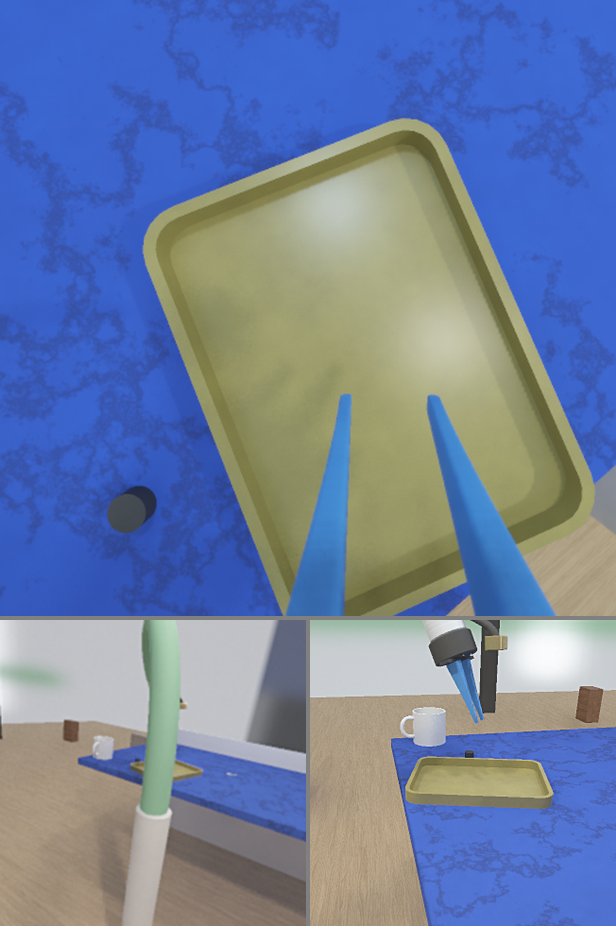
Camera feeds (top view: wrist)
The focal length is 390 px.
**Question:** Give the fingertip-relative position of the cap, gripper frame. In inches, please. Return JSON. Count left and up and forward as positive.
**Answer:** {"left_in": 5.6, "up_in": -4.7, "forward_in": 2.8}

